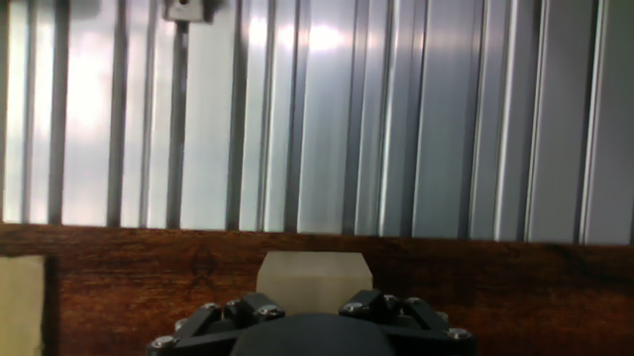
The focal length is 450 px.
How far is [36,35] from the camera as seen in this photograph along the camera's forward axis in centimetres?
30.1

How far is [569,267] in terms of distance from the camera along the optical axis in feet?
1.015

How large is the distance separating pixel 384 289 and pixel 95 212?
0.670 feet

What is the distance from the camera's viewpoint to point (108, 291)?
1.002 feet

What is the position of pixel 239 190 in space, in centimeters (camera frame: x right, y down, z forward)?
(-5.6, 1.1, 30.8)

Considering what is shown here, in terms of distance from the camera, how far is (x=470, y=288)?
0.309 metres

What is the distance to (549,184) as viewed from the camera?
0.309m

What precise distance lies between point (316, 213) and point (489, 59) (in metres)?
0.158

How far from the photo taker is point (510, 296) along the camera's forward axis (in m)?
0.309

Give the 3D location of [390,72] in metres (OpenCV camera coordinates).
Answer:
(0.048, -0.069, 0.305)

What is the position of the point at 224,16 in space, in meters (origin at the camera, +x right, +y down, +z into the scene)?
(-0.064, -0.106, 0.302)

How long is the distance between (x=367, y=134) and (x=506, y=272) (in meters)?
0.135

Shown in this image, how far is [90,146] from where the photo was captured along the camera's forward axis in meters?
0.304

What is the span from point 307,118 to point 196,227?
0.351 ft

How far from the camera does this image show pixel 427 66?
30.5 cm

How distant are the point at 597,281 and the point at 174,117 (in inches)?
12.27

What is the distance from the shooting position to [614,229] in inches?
12.21

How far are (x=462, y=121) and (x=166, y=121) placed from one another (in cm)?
20.1
